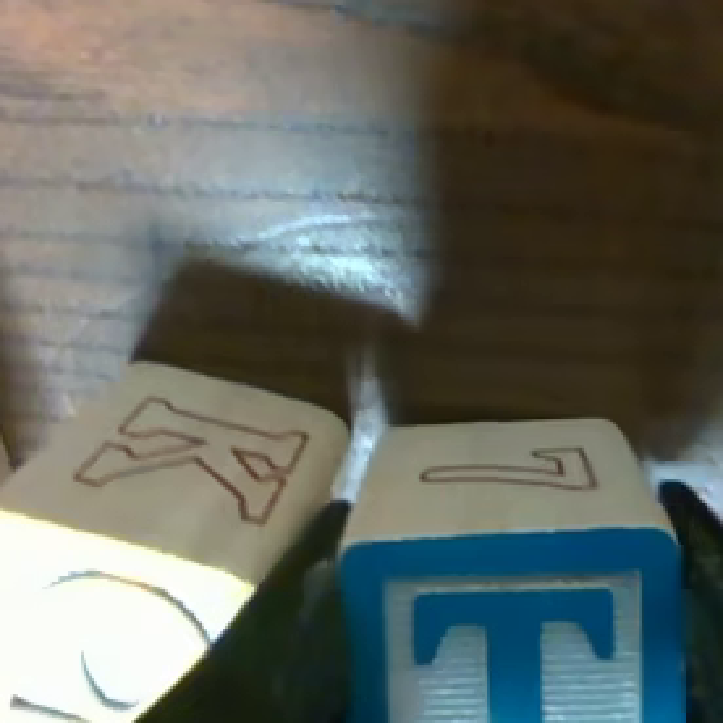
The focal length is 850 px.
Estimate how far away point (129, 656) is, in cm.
8.4
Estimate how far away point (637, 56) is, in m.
0.088
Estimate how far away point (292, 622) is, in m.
0.068
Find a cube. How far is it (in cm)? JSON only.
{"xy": [134, 533], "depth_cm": 8.2}
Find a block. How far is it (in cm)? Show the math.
Location: (512, 567)
Opposite edges: (341, 576), (679, 576)
Apparent size = 679 - 341 = 338 px
Real size ~ 3.0 cm
Depth = focal length * real size / apparent size = 850 * 3.0 / 338 = 7.5 cm
